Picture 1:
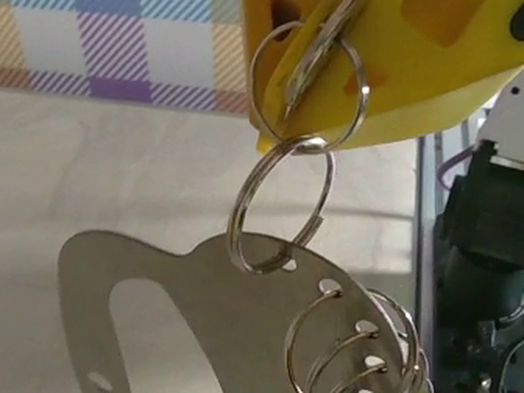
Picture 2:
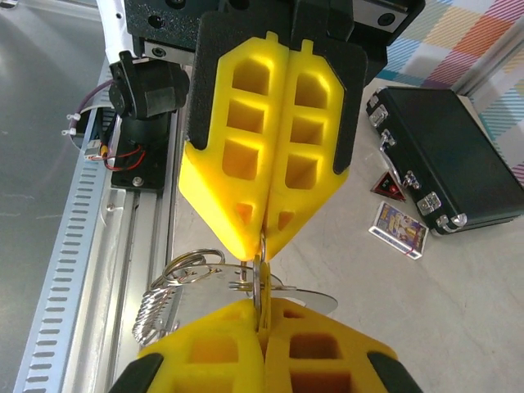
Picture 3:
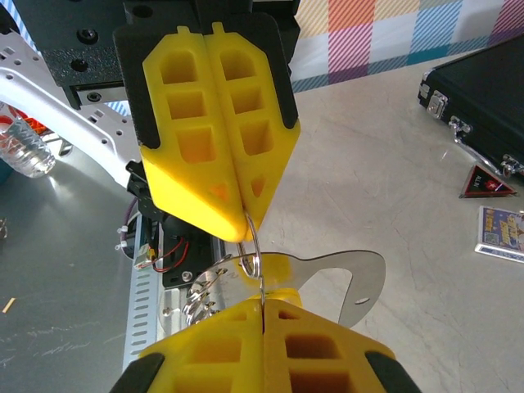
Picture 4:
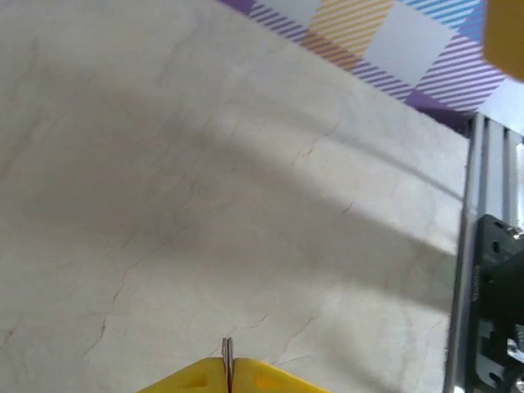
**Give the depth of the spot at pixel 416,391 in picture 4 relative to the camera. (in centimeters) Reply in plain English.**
About 31.9 cm from the camera.

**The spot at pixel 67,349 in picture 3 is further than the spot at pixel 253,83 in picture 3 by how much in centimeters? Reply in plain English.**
I'd say 29.8 cm.

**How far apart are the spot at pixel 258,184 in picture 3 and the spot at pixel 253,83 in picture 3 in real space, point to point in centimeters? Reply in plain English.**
roughly 3.1 cm

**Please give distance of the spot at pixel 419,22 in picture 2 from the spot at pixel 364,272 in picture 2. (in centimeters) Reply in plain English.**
It comes to 57.5 cm.

